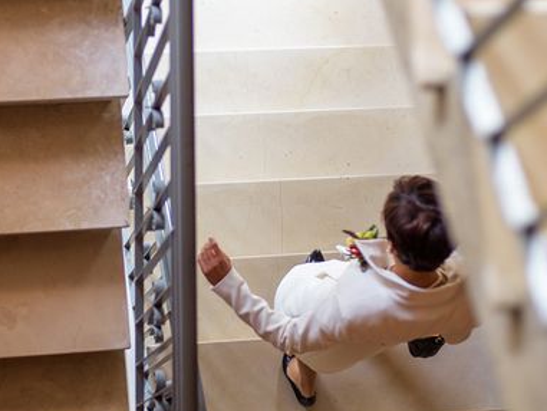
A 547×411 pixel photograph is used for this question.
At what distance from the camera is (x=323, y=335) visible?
2.60 m

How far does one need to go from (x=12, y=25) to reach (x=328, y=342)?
45.9 inches

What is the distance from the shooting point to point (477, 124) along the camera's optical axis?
1.26 metres

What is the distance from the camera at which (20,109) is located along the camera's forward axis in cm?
272

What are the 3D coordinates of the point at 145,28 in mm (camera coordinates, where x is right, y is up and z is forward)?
(-314, 436, 2459)

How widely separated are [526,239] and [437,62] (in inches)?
12.1

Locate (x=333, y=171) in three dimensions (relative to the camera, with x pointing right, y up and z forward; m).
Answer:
(0.22, 0.12, 3.70)

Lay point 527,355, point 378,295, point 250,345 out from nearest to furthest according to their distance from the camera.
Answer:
point 527,355, point 378,295, point 250,345

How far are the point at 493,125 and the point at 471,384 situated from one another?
219cm

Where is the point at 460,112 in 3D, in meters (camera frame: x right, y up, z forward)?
(0.24, 0.12, 1.34)

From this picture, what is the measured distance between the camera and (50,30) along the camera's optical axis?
260cm

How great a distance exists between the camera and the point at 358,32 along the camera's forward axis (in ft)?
13.6

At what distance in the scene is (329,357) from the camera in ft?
9.53

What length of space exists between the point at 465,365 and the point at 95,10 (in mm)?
1651

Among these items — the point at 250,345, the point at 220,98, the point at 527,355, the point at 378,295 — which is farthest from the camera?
the point at 220,98

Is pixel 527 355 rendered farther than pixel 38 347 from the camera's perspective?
No

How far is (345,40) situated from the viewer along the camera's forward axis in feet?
13.6

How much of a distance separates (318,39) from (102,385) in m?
1.85

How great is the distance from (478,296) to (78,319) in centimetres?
159

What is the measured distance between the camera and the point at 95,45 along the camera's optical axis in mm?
2596

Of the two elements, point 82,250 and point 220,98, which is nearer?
point 82,250

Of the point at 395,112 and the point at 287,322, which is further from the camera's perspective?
the point at 395,112

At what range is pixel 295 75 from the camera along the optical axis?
388 centimetres
